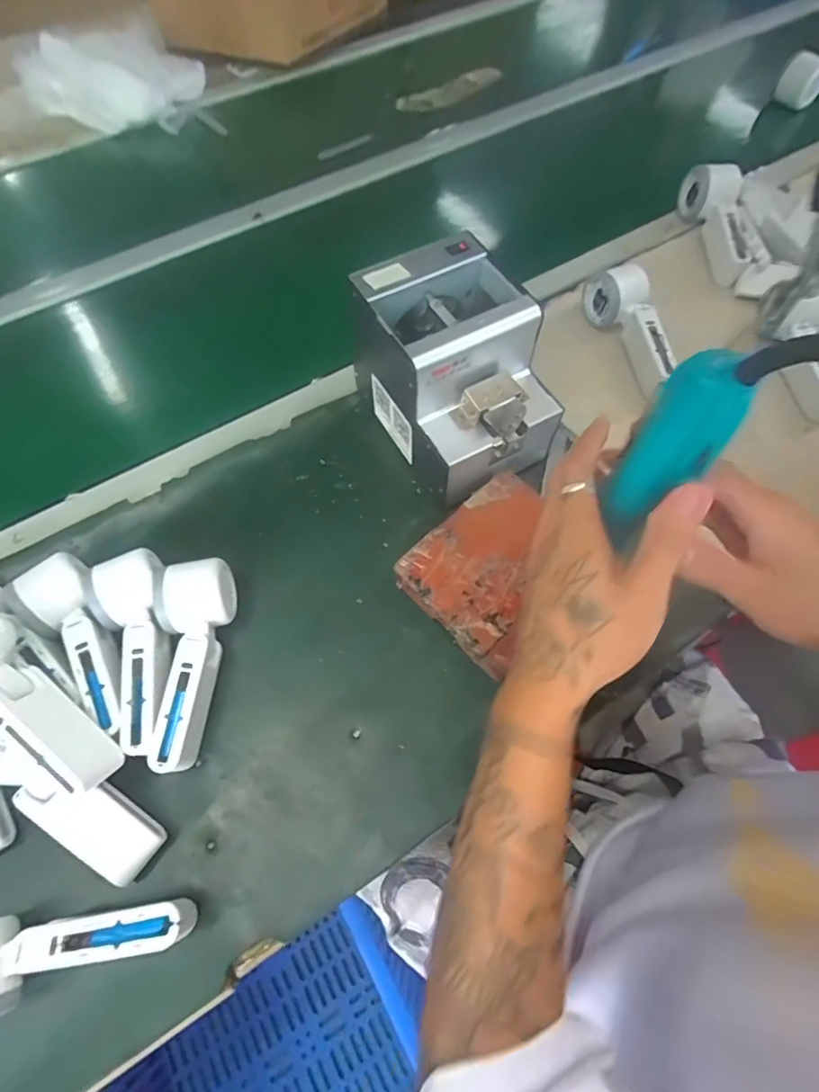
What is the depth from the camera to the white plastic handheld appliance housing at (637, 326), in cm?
56.9
